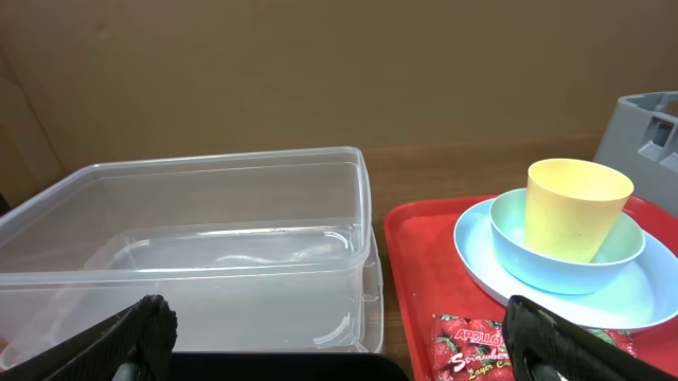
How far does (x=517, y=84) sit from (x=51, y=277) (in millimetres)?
624

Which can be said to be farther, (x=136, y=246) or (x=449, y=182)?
(x=449, y=182)

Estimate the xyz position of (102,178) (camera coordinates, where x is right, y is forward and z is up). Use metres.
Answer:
(-0.272, 0.389, 0.015)

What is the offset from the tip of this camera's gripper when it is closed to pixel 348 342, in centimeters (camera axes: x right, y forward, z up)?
(0.7, 17.9, -8.7)

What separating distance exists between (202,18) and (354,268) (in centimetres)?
47.5

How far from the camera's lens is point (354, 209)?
38.5 centimetres

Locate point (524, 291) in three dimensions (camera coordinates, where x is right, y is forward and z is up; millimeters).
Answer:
(163, 301, -88)

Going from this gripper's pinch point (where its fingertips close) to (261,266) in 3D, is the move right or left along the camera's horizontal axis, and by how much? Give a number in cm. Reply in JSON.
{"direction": "left", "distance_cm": 4.8}

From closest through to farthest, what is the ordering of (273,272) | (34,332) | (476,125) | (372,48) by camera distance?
(273,272)
(34,332)
(372,48)
(476,125)

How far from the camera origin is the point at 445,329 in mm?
271

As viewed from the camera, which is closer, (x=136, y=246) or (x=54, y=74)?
(x=136, y=246)

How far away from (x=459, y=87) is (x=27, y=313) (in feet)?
1.907

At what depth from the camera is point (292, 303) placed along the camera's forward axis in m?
0.242

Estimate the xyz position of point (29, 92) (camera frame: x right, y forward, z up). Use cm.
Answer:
(-51.5, 56.4, 16.4)

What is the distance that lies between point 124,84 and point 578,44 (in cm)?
72.3

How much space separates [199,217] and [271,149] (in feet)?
0.763

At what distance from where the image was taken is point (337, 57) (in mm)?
536

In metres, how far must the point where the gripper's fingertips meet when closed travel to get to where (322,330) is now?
0.199

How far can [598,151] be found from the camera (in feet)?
1.555

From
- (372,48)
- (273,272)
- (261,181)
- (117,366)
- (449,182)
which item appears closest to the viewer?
(117,366)

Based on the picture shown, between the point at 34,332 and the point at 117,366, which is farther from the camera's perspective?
the point at 34,332

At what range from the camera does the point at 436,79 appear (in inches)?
21.74

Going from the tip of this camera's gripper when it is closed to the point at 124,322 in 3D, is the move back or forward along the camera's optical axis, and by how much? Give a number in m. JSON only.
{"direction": "back", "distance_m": 0.020}

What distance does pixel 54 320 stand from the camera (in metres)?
0.242

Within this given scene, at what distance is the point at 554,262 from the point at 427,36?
15.21 inches

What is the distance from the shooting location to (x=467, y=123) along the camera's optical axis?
0.589 m

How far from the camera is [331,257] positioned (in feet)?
1.194
